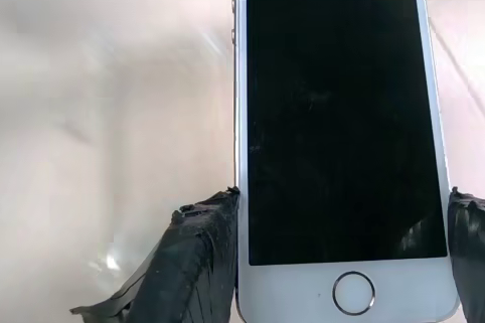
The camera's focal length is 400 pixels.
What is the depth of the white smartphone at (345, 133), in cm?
10.7
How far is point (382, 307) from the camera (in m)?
0.096
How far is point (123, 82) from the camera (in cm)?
18.5
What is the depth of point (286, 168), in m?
0.101
